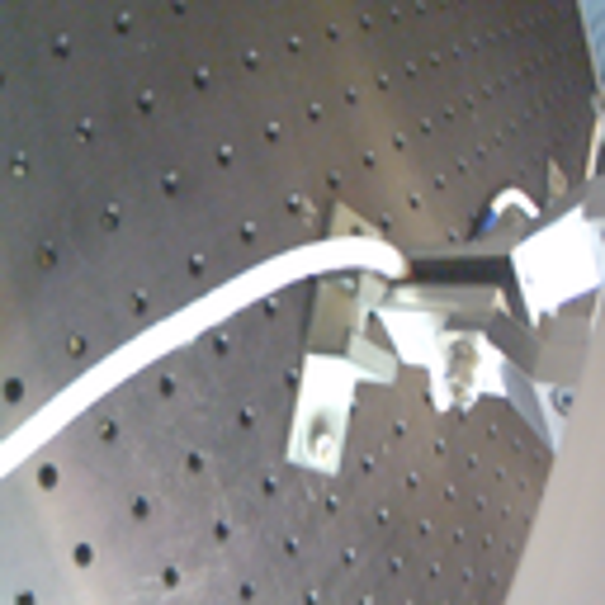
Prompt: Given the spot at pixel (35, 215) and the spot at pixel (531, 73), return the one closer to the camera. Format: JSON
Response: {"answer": "spot at pixel (35, 215)"}

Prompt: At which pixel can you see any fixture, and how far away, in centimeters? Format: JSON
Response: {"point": [337, 361], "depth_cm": 19.8}

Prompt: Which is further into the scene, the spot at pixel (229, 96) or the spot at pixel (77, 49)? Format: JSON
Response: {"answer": "spot at pixel (229, 96)"}

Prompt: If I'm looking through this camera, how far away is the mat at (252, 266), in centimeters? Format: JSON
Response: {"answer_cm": null}

